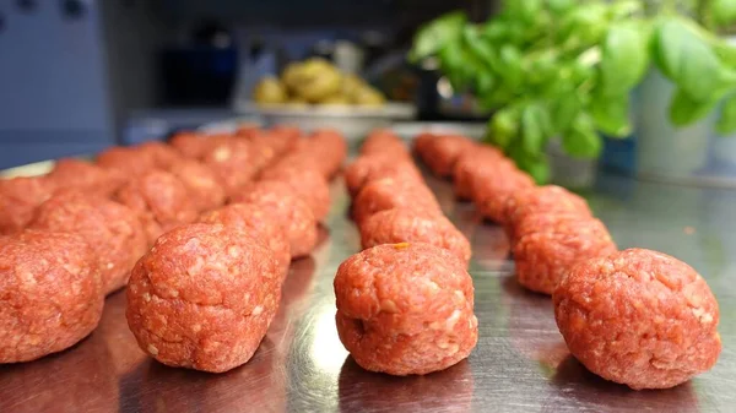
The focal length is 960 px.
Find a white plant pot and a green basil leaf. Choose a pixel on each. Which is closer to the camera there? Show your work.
White plant pot: pixel (667, 137), depth ≈ 89.5 cm
Green basil leaf: pixel (690, 61), depth ≈ 69.9 cm
Depths: 69.9 < 89.5
Closer: green basil leaf
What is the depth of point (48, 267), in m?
0.498
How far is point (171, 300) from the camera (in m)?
0.480
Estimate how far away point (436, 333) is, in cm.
47.0
